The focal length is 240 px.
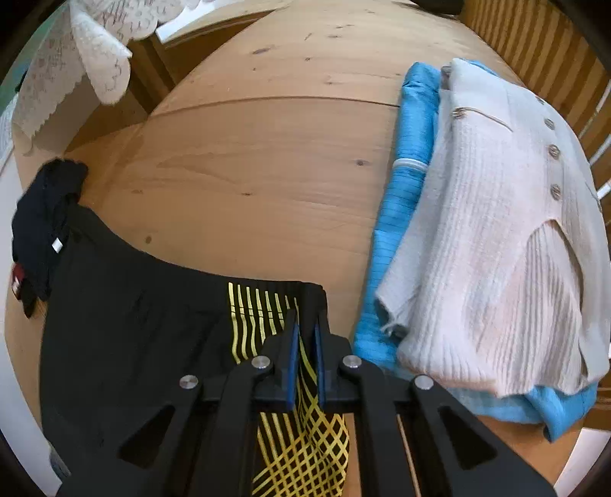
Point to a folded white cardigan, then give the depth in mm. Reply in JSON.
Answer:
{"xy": [497, 229], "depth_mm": 93}

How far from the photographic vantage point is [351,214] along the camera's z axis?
161 millimetres

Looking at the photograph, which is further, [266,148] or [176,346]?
[266,148]

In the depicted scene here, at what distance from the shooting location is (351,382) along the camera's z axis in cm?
6.8

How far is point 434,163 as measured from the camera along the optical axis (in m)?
0.137

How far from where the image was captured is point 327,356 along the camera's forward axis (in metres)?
0.079

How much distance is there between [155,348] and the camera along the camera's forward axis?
139 mm

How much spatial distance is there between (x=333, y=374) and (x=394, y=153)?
17.0 centimetres

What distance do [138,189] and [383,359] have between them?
286mm

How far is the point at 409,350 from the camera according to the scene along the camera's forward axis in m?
0.095

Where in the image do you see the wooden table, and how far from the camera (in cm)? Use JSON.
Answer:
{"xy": [267, 153], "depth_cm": 19.3}

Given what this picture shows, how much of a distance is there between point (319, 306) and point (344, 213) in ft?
0.242

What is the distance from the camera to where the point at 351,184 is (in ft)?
0.555

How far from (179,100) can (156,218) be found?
0.742 feet

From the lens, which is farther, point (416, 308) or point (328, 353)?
point (416, 308)

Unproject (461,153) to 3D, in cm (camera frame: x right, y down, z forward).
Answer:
(9.7, -6.3, 11.4)

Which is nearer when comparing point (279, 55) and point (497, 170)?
point (497, 170)

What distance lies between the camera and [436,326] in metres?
0.090

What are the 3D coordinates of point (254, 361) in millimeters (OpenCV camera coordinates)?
(-18, 37, 74)
